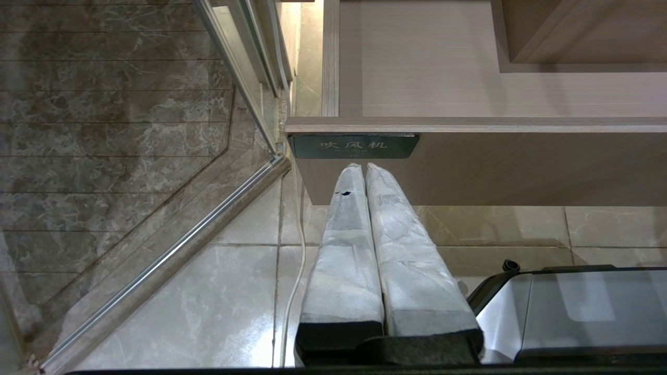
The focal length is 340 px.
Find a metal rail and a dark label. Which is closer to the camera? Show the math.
Metal rail: at (158, 261), depth ≈ 60.2 cm
Dark label: at (353, 147), depth ≈ 25.0 cm
Comparison: 25.0 < 60.2
Answer: dark label
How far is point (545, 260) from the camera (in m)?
0.633
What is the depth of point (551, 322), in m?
0.387
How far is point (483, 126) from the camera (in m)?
0.225
